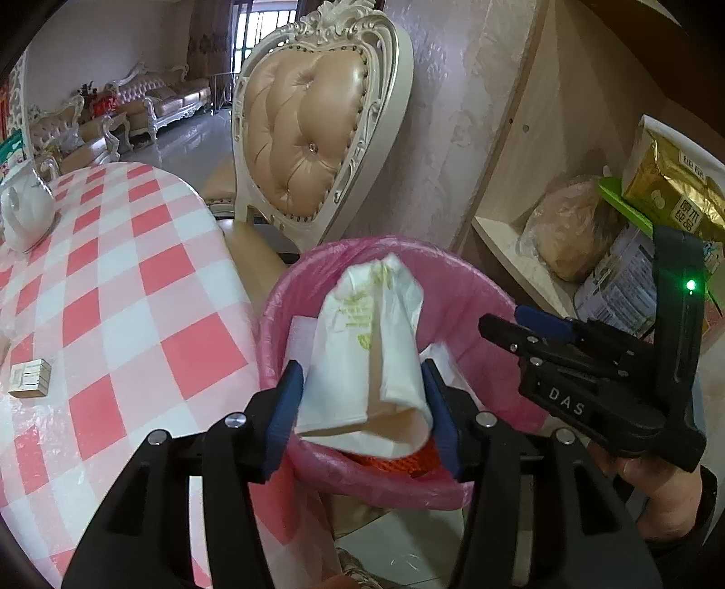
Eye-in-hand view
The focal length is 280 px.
How much distance separates the camera from the white paper bag at (362, 353)? -> 11.3 centimeters
Is the padded chair at (307, 136) out past 60 centimeters from the camera? -> no
How far do you reckon the red-checked cloth at (137, 294) is from the white paper bag at (362, 353)? -> 23.0 centimeters
distance from the pink-lined trash bin at (494, 290) to the padded chair at (307, 136)? -> 38.2 centimeters
